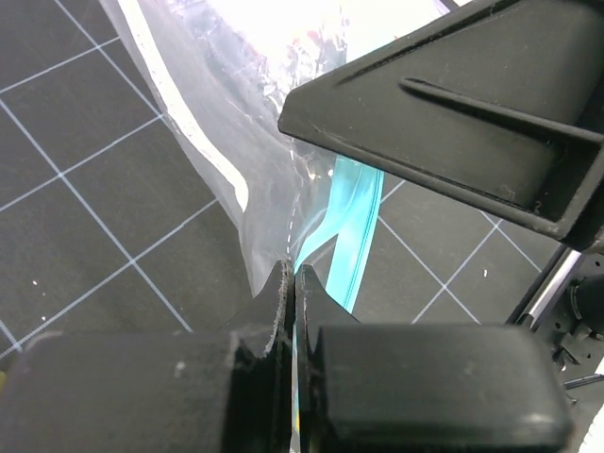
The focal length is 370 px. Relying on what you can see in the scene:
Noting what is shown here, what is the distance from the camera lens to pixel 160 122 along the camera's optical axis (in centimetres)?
37.6

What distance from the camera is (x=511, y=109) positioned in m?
0.087

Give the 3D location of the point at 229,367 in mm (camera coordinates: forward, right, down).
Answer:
(33, -7, 12)

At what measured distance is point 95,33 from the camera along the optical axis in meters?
0.396

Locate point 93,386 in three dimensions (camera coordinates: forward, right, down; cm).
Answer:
(3.1, -1.8, 1.3)

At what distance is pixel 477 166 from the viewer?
0.095 metres

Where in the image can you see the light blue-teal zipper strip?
[351,220]

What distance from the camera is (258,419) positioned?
53 mm

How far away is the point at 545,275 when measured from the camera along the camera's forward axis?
1.333ft

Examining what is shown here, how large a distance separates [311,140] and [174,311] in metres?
0.261

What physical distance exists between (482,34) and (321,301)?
8.0 cm

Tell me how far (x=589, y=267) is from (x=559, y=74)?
0.420m

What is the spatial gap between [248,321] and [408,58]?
7.8 cm

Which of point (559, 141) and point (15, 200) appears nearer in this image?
point (559, 141)

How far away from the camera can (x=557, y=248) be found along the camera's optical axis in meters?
0.425

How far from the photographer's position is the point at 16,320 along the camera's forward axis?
0.292 meters

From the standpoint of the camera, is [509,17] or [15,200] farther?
[15,200]

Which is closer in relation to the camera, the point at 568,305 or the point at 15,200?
the point at 15,200
